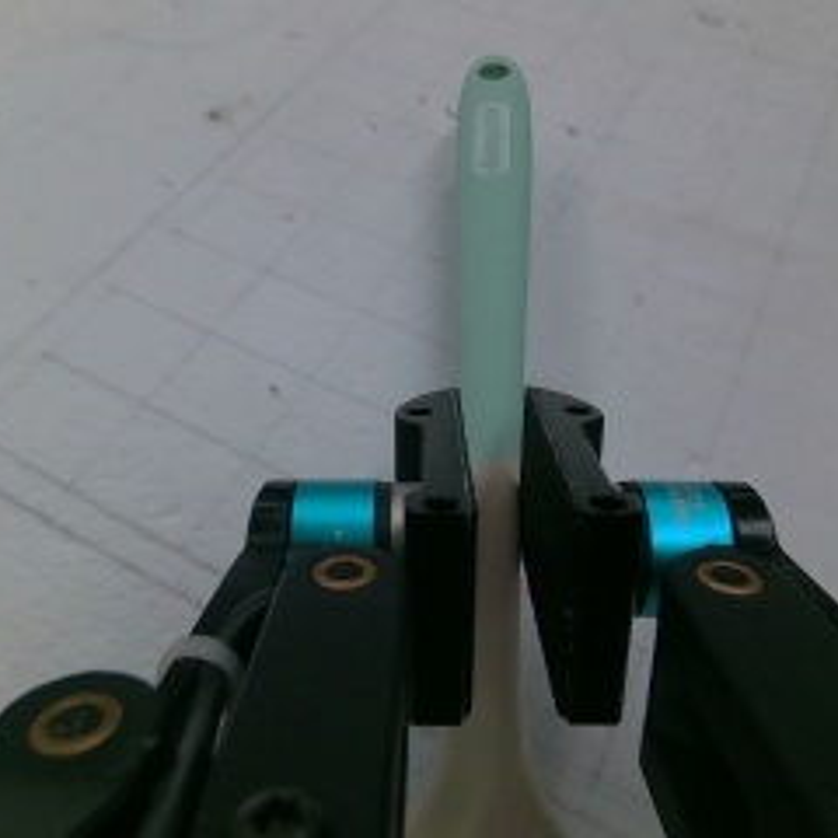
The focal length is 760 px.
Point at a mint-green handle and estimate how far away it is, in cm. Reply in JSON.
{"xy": [494, 148], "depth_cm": 15.3}
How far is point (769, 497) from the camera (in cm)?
13.1
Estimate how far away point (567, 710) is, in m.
0.08
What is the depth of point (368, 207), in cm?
17.1
